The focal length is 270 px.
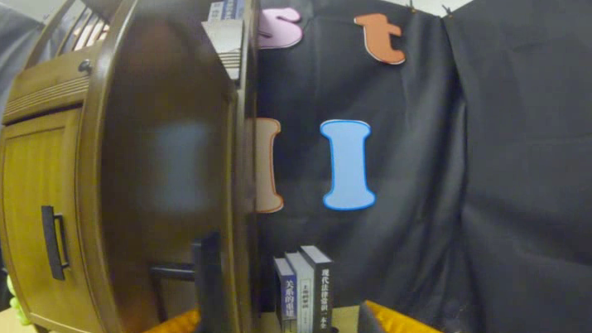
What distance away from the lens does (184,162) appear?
22.2 centimetres

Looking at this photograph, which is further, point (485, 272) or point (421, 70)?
point (421, 70)

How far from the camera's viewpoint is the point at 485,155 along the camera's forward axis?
0.71 meters

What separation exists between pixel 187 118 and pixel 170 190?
0.08 metres

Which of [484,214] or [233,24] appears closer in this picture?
[233,24]

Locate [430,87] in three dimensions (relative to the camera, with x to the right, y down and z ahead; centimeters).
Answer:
(48.9, -34.4, 85.5)

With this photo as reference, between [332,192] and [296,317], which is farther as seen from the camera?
[332,192]

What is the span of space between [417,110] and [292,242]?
25.76 inches

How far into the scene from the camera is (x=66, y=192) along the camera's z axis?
0.31m

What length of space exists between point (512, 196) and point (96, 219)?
2.873 ft

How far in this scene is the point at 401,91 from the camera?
2.845 ft

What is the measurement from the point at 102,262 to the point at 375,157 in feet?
2.63

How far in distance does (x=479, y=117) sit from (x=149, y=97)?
0.95 meters

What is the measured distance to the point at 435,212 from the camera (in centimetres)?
78.4

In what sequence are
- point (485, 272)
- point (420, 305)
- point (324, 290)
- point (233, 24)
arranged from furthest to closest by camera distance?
point (420, 305) > point (485, 272) > point (324, 290) > point (233, 24)

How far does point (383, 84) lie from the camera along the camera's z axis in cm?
86.3

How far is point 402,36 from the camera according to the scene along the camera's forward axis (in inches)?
36.21

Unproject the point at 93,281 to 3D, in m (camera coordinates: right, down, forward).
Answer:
(-0.115, 0.069, 0.104)

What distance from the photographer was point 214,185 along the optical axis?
298 mm

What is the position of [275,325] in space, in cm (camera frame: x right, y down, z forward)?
(-5.5, 49.0, 60.7)

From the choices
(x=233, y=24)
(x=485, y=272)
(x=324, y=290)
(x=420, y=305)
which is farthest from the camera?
(x=420, y=305)

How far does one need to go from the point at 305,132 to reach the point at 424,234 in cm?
53.3

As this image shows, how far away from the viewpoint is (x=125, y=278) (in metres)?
0.12
